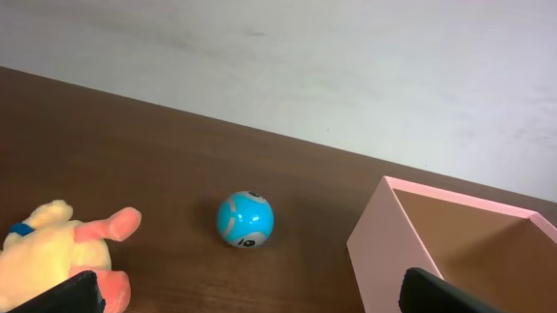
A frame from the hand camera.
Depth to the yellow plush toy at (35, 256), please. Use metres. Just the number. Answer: 0.219
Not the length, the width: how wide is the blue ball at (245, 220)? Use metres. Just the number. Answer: 0.058
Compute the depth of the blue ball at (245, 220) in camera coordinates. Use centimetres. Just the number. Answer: 31.0
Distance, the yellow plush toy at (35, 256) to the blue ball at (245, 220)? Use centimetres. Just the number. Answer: 17.1
